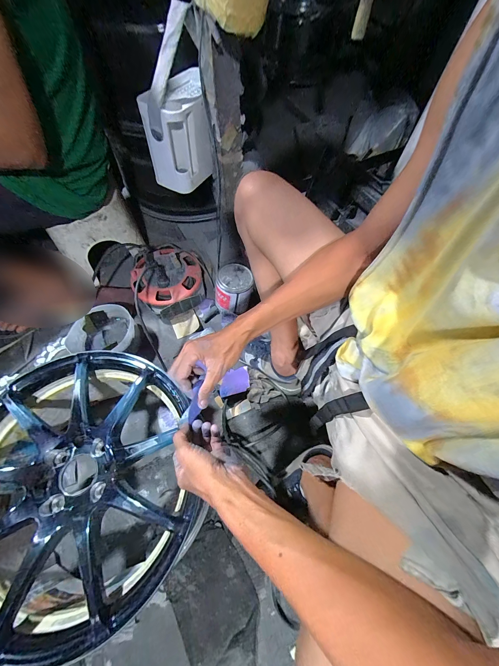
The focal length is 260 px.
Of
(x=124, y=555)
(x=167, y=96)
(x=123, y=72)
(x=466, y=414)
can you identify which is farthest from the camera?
(x=123, y=72)

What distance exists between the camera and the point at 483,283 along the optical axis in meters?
0.205

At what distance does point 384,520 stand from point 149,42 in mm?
1018

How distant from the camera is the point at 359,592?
0.667 feet

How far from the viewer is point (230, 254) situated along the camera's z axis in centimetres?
78.3

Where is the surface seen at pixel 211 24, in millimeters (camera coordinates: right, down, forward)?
(-57, -464, 389)

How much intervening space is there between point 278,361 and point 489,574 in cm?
44.9

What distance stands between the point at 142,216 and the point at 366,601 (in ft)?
3.435

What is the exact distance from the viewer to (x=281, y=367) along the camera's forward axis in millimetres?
637

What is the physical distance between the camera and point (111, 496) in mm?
406

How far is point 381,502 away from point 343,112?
1.370 metres

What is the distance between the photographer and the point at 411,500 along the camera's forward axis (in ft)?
0.970

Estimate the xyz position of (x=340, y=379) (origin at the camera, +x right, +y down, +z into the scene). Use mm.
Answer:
(133, 68, 380)

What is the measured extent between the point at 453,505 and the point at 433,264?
26.5cm

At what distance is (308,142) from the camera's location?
3.604 ft

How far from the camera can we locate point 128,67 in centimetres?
65.1

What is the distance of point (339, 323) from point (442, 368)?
22.6 cm

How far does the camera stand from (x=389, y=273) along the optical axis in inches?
13.25

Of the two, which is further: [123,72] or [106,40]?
[123,72]

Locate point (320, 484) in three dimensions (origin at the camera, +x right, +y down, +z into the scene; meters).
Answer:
(0.129, 0.275, 0.470)

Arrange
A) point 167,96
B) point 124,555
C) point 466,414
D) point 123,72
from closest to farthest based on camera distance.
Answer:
point 466,414, point 167,96, point 124,555, point 123,72

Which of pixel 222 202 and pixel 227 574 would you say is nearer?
pixel 227 574

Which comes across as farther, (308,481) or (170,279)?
(170,279)
